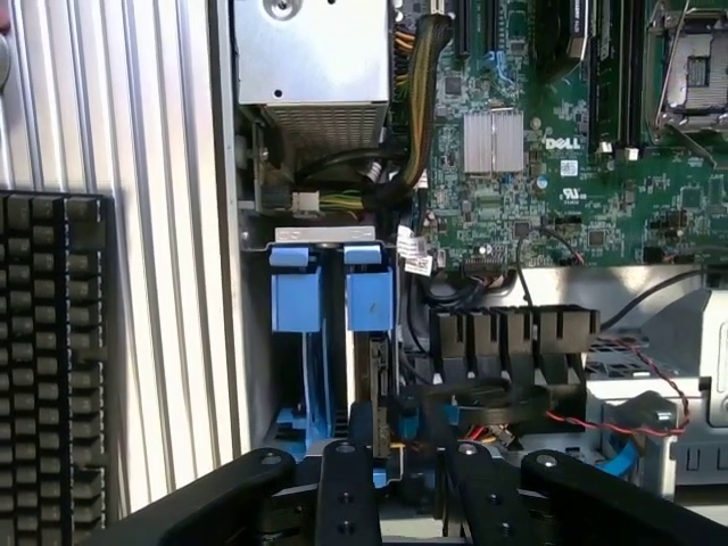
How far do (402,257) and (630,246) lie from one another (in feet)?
0.63

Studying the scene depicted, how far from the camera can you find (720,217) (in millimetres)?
343

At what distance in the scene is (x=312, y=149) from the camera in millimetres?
277

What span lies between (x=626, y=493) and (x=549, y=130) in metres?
0.30

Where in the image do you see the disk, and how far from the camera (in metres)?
(370,298), 0.204 metres

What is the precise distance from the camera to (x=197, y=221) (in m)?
0.36

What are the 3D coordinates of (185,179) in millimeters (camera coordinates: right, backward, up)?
(-141, -355, 79)

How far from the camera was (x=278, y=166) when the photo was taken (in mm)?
230

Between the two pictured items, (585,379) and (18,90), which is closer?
(585,379)

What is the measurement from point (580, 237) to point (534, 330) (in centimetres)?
11.2

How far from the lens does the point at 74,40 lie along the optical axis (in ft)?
1.12

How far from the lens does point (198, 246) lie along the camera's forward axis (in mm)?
362

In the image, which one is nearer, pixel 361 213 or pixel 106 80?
pixel 361 213

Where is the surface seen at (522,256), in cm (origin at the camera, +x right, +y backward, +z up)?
(12.2, -34.2, 1.7)

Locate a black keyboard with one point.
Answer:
(51,364)

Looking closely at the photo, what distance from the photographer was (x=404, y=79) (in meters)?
0.30

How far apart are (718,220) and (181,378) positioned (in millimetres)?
448

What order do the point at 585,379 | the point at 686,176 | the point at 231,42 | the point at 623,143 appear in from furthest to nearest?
the point at 686,176 → the point at 623,143 → the point at 585,379 → the point at 231,42

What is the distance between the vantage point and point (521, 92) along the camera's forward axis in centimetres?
32.9
